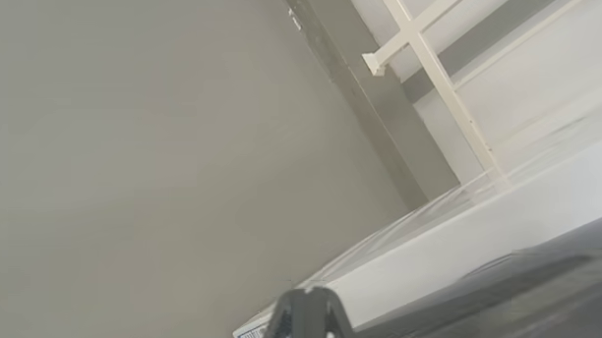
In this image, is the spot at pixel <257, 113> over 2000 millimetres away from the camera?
No.

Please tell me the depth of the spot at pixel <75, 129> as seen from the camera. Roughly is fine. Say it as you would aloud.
Seven hundred eighty-three millimetres.

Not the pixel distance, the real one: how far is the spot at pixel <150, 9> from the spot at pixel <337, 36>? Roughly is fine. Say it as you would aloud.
Four hundred seventy-three millimetres.

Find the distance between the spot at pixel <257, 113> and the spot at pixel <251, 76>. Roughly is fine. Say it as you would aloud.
One hundred ten millimetres.

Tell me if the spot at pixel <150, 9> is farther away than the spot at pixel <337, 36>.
No.

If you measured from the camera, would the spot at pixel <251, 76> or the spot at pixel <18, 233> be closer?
The spot at pixel <18, 233>.

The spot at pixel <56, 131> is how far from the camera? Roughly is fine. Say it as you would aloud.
Seven hundred sixty-one millimetres.

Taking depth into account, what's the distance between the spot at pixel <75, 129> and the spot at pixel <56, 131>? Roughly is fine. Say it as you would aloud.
Twenty-nine millimetres.

